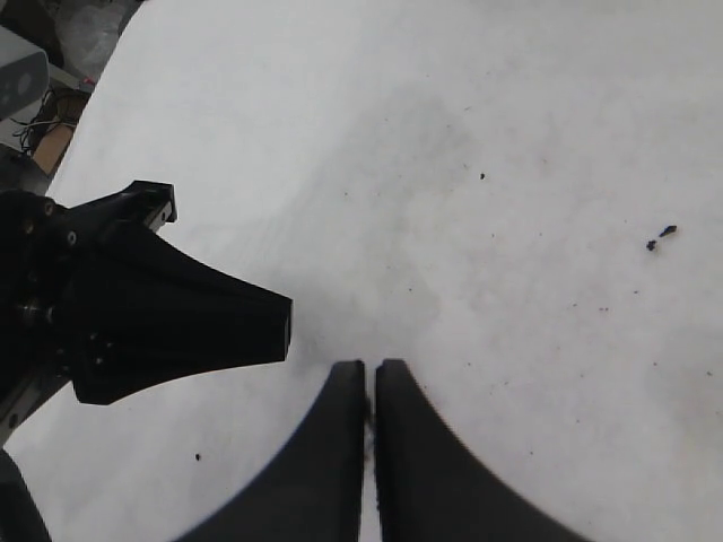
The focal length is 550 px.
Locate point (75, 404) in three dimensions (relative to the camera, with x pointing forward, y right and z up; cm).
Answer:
(38.7, -20.1, -10.9)

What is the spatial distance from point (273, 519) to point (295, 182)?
0.269m

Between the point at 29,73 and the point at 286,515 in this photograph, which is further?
the point at 29,73

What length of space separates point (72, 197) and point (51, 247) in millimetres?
437

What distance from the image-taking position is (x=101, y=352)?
16.3 centimetres

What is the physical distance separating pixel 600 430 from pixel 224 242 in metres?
0.243

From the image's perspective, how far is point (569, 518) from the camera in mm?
174

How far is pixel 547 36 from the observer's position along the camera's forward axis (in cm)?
24.6

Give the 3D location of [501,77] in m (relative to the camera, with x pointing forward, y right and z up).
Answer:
(0.254, 0.061, 0.077)

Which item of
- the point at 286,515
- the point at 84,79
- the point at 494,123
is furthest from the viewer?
the point at 84,79

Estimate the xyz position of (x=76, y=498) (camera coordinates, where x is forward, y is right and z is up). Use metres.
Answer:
(0.346, -0.180, -0.156)

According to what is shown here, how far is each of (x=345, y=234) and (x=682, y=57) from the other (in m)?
0.161

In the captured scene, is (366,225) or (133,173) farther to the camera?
(133,173)

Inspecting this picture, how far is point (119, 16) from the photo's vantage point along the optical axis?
6.598ft

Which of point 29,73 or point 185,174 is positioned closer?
point 29,73

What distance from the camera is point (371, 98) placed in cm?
30.7

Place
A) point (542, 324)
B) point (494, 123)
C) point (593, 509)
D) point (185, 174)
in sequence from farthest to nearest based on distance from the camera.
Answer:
1. point (185, 174)
2. point (494, 123)
3. point (542, 324)
4. point (593, 509)

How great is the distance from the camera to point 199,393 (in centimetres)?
30.8

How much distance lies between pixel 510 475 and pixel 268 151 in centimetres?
24.0

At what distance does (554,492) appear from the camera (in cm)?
17.9

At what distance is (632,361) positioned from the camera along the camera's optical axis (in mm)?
179

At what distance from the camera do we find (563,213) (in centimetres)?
21.1

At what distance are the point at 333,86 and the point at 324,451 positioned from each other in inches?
11.06
